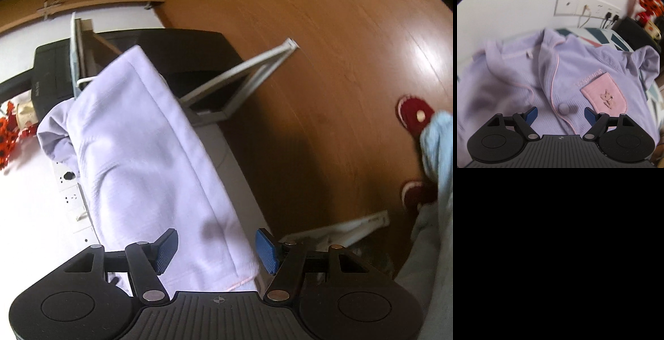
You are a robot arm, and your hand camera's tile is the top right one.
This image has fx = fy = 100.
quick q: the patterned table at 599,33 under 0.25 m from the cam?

no

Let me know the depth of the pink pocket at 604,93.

The camera is 0.206 m from the pink pocket at 604,93.

